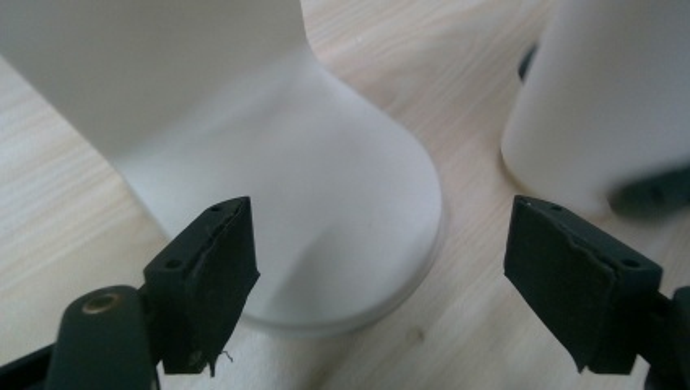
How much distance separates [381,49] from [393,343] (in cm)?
15.7

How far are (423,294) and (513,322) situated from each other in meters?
0.032

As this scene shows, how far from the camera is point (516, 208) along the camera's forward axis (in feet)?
0.297

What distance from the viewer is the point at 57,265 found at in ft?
0.458

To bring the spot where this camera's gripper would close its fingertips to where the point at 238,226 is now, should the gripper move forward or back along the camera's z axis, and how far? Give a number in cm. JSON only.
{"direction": "back", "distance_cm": 3.1}

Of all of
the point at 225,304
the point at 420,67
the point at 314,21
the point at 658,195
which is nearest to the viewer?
the point at 225,304

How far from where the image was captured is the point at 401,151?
0.514 ft

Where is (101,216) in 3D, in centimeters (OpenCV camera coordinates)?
(-10.5, 0.9, 15.0)

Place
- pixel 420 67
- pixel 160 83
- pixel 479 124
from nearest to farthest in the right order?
pixel 160 83 < pixel 479 124 < pixel 420 67

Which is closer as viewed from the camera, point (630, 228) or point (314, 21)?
point (630, 228)

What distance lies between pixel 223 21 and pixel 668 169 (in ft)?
0.558

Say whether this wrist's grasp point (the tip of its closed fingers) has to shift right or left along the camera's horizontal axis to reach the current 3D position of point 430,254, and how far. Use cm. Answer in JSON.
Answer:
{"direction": "right", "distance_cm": 2.3}

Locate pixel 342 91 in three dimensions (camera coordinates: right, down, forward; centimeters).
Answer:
(-0.1, -5.2, 17.8)

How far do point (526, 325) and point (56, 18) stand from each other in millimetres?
185

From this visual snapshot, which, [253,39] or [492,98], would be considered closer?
[253,39]

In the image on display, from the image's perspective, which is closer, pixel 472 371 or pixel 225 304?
pixel 225 304

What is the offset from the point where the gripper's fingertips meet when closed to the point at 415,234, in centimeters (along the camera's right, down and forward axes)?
(1.8, 0.8, 2.3)

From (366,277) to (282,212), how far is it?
4.3cm

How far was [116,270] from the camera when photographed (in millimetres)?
138

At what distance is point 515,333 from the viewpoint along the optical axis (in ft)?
0.402

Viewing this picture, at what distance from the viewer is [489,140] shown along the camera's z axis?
166 mm

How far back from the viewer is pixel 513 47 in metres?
0.200

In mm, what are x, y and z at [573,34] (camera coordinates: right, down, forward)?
(71, -50, 110)

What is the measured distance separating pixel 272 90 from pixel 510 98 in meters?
0.120

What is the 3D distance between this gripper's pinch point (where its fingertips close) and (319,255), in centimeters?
3.1

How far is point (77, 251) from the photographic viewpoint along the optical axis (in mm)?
143

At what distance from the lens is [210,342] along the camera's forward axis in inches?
2.72
